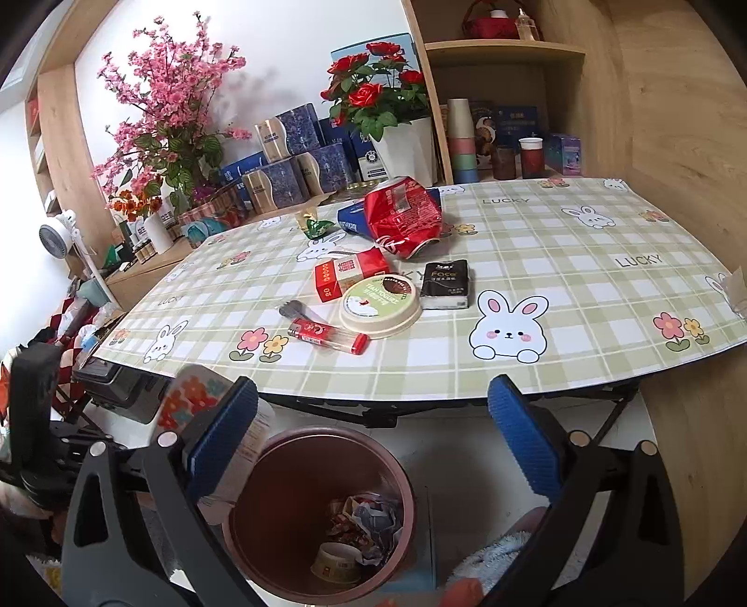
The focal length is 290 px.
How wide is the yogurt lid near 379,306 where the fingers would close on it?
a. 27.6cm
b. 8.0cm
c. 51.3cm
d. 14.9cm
b

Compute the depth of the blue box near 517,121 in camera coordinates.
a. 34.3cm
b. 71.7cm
b

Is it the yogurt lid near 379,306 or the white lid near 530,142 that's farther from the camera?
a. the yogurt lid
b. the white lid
b

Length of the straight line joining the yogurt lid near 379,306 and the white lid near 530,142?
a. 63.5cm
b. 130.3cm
a

